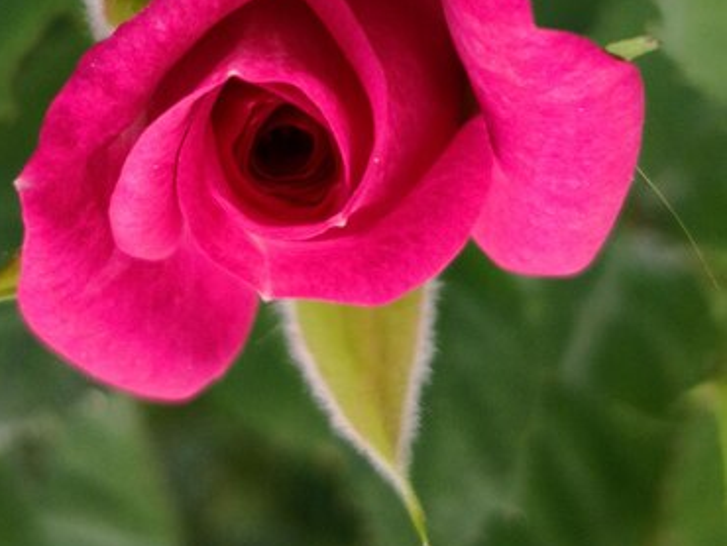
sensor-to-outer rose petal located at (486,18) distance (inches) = 7
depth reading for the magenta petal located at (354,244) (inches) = 7
